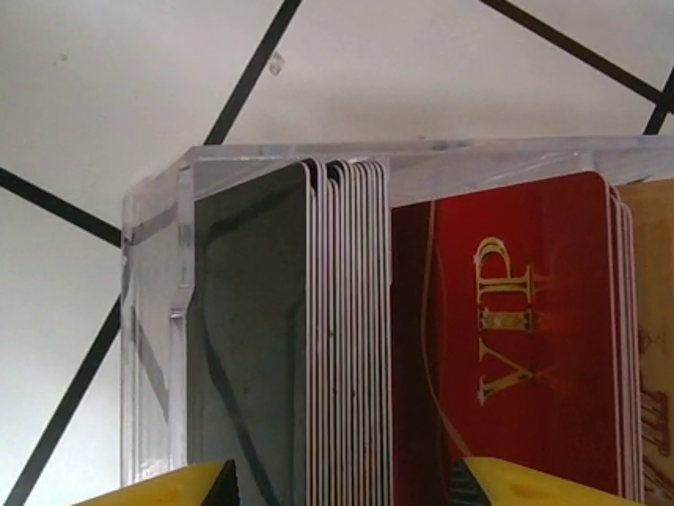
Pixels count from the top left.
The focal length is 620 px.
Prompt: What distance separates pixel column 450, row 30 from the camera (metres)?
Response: 0.16 metres

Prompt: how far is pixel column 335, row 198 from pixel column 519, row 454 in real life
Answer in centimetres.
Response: 5 centimetres

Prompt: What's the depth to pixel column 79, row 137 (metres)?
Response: 0.15 metres

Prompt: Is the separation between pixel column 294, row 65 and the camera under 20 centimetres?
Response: yes

